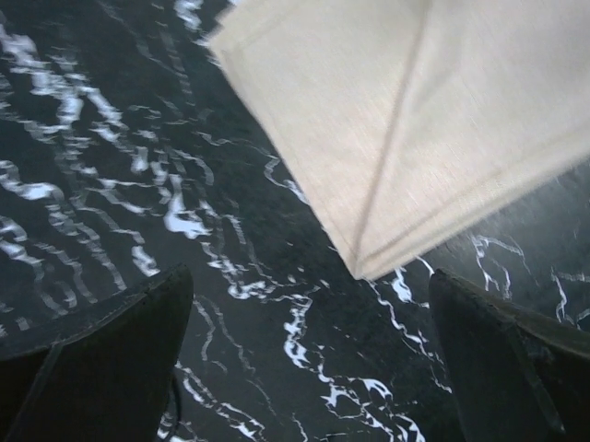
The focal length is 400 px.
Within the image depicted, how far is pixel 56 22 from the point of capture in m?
0.347

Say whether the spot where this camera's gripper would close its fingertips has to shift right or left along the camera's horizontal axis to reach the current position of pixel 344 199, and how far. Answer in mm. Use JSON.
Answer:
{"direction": "right", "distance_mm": 35}

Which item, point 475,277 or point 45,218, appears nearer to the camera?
point 475,277

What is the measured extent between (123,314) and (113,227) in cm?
28.9

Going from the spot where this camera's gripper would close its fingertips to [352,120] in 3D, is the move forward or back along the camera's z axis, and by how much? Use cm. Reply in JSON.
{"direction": "forward", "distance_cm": 16.3}

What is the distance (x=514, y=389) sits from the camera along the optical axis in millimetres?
83

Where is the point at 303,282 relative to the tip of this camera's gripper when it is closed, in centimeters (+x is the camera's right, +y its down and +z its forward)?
(0.3, 3.3, 18.8)

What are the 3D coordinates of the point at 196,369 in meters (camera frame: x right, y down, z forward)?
(-0.088, 0.135, 0.364)

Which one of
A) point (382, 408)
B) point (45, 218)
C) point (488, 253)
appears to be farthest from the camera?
point (45, 218)

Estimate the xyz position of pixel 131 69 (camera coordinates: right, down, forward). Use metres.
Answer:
(-0.137, -0.127, 0.341)

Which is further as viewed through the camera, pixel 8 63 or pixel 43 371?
pixel 8 63

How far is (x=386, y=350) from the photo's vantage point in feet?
1.090

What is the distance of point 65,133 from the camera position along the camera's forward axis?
0.358 m

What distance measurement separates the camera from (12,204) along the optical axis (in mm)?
375

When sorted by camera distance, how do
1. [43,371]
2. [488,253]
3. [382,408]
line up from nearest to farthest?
1. [43,371]
2. [488,253]
3. [382,408]

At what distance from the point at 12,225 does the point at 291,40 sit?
0.994 feet

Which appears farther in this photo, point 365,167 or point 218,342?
point 218,342

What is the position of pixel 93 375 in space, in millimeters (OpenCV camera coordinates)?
(-42, 32, 85)

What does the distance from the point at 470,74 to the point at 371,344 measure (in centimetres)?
23.0

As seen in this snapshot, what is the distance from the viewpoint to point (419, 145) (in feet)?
0.996

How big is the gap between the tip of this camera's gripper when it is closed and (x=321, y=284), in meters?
0.190

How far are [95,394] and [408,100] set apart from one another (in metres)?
0.282

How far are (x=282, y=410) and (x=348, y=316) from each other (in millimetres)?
107

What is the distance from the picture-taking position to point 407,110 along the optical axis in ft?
0.990

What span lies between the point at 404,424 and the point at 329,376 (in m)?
0.077

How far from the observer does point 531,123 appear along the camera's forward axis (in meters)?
0.289

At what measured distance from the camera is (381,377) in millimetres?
336
